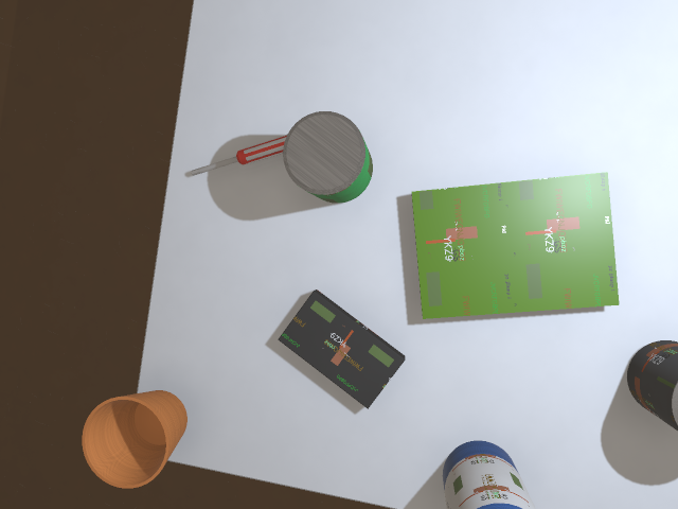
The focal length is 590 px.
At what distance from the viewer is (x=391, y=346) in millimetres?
616

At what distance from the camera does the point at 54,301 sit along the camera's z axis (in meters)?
1.41

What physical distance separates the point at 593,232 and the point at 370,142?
240 mm

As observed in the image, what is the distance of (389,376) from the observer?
59.9 cm

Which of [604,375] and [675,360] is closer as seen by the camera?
[675,360]

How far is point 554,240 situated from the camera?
0.57 m

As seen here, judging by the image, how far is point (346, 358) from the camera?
604 mm

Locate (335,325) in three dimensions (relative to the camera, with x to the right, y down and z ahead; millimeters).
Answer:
(-4, 73, 605)

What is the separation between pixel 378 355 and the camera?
60.0 cm

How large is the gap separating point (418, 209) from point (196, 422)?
336mm

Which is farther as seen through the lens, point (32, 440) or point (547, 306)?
point (32, 440)

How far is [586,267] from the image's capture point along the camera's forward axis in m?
0.57

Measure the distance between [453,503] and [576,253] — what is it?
0.26m

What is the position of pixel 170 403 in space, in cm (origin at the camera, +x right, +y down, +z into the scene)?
(-17.8, 15.6, 61.5)

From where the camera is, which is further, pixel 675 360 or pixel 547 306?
pixel 547 306

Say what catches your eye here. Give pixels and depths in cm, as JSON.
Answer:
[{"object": "can", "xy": [327, 157], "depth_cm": 51.5}, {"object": "screwdriver", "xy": [249, 154], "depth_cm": 62.0}, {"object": "cup", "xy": [134, 437], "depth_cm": 64.2}]

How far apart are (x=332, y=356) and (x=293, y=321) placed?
2.10 inches

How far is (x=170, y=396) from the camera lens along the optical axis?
63.6 centimetres
